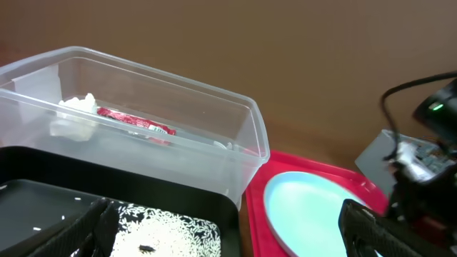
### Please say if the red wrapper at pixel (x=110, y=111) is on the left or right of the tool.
Left.

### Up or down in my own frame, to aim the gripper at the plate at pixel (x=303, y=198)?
Down.

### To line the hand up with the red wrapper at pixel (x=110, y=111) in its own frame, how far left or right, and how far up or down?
Left 21 cm, down 8 cm.

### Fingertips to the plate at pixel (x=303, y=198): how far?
Around 32 cm.

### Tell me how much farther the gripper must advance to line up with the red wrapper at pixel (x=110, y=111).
Around 30 cm.

